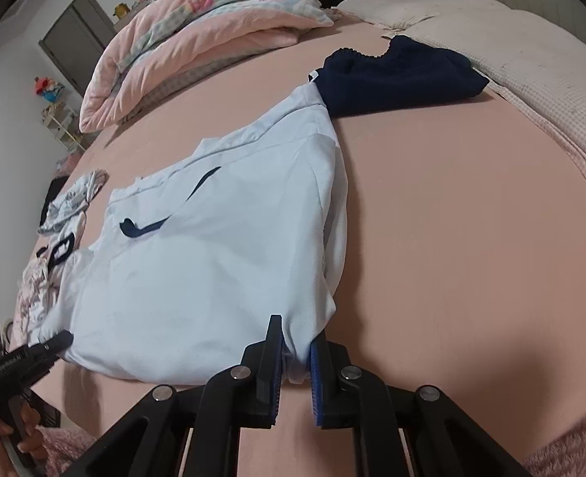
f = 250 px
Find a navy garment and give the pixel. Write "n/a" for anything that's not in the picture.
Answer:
(398, 77)
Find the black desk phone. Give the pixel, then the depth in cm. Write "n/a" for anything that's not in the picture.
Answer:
n/a
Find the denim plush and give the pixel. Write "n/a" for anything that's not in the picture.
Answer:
n/a
